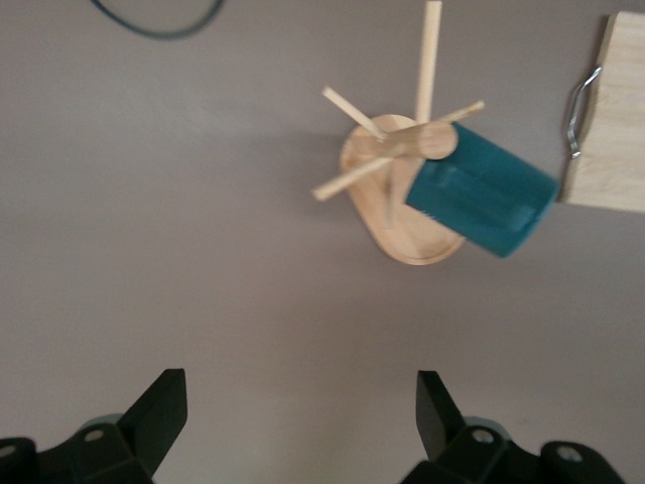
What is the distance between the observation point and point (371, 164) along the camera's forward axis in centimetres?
29.2

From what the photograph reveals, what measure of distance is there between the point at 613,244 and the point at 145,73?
695 millimetres

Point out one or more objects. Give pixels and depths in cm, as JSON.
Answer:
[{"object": "rack", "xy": [418, 242], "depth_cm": 55.1}, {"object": "cup", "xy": [484, 202], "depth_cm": 28.5}]

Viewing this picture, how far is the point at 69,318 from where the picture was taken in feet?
1.909

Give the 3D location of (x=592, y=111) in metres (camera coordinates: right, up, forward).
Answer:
(0.351, 0.178, 0.509)

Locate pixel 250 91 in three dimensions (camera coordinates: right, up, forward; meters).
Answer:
(-0.099, 0.204, 0.513)

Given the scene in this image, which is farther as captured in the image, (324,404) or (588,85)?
(324,404)

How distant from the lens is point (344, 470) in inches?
25.63

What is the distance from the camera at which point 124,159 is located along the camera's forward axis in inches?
20.89

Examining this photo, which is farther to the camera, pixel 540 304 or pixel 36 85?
pixel 540 304

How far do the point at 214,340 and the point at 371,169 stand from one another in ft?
1.360

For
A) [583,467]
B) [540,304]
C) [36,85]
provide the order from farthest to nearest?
1. [540,304]
2. [36,85]
3. [583,467]

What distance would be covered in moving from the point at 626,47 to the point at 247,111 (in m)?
0.488

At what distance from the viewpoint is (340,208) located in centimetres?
55.0

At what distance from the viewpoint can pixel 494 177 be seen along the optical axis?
0.281 m

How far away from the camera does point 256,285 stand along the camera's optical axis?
574mm

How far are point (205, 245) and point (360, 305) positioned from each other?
242 millimetres

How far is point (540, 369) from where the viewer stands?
61.2 centimetres
